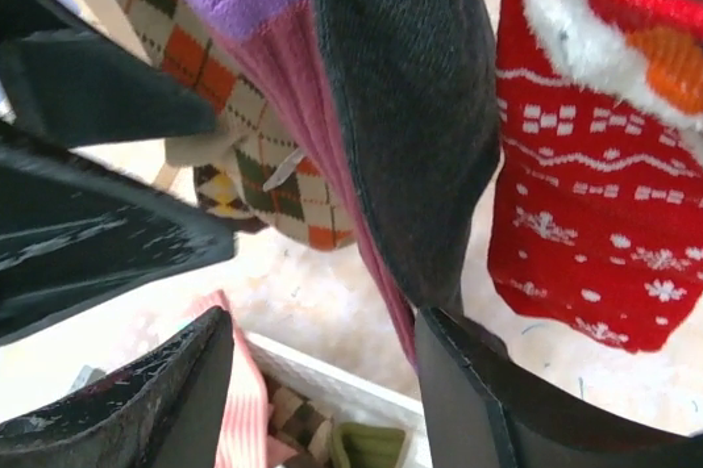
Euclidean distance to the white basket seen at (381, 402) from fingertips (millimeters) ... 220
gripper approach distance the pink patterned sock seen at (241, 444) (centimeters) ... 4
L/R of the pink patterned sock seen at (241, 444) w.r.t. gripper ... left
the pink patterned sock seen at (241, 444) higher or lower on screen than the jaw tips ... lower
